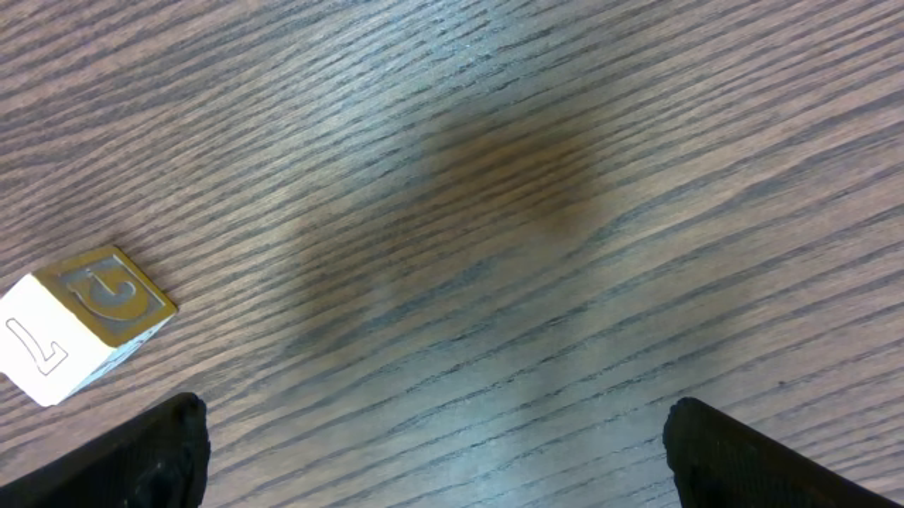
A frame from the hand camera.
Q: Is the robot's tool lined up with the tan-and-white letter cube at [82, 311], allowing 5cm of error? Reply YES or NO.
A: NO
